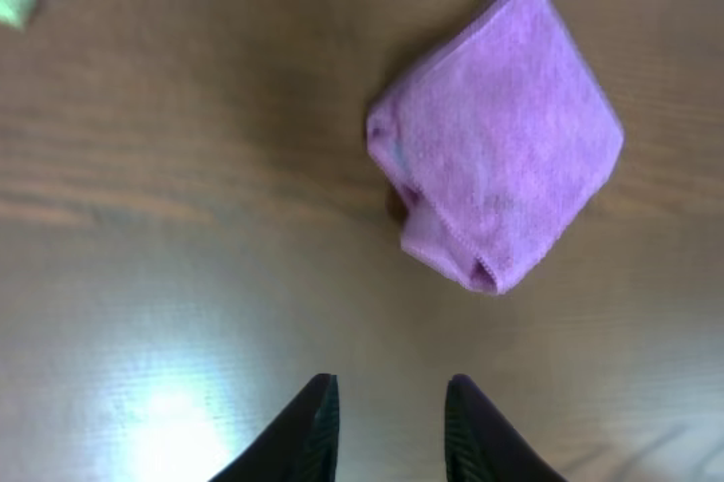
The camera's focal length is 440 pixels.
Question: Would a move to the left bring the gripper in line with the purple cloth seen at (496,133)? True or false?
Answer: false

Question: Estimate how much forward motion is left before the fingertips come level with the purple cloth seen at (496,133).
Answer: Around 180 millimetres forward.

